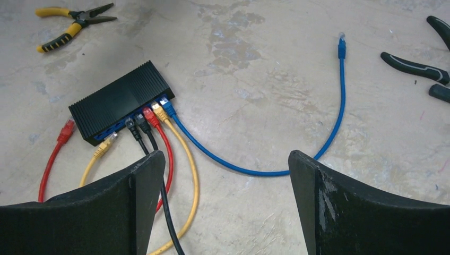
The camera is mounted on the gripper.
Were the red plug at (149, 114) moved across to the gripper's other side, would it appear left of the gripper in the image?
no

If the red plug were slid sideways to the nearer side edge of the photo, which edge would it reach, left or right?
left

